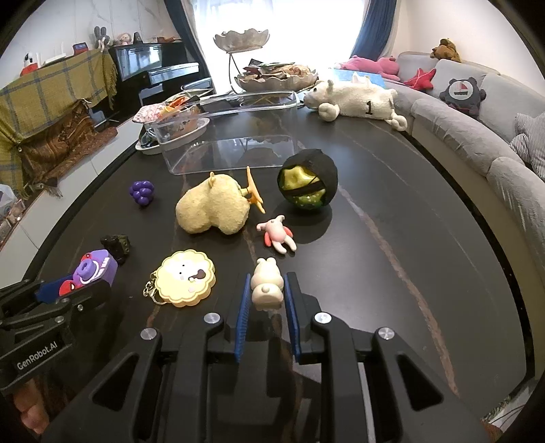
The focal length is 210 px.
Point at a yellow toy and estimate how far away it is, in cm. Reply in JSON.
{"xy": [218, 202], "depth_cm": 19.0}
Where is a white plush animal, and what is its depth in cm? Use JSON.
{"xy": [358, 97], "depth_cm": 44.3}
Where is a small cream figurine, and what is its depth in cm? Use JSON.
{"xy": [267, 282], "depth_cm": 11.2}
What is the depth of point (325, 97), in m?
0.474
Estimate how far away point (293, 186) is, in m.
0.195
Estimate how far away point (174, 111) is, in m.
0.394
